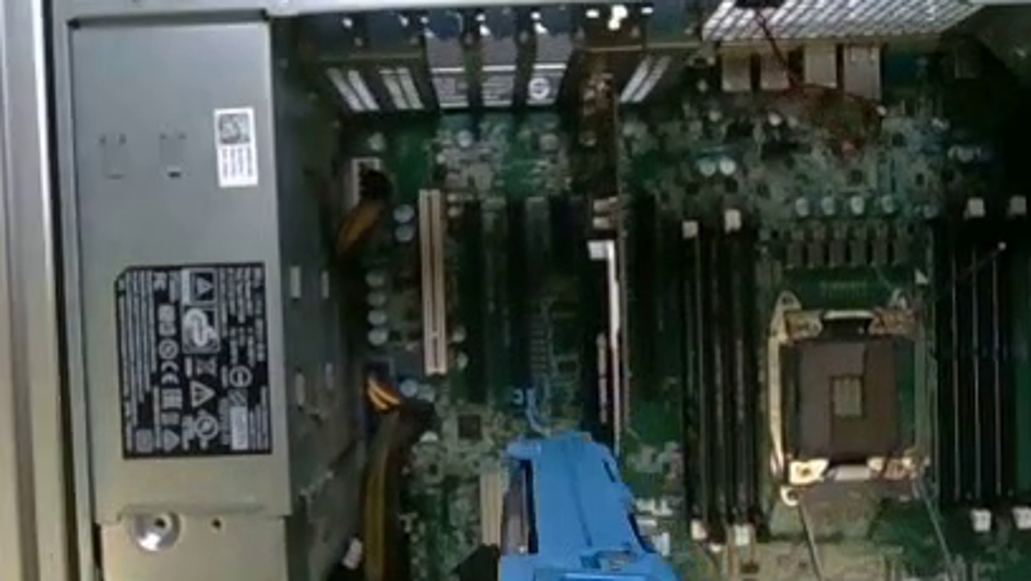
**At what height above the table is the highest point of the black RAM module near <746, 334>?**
It reaches 1.1 in.

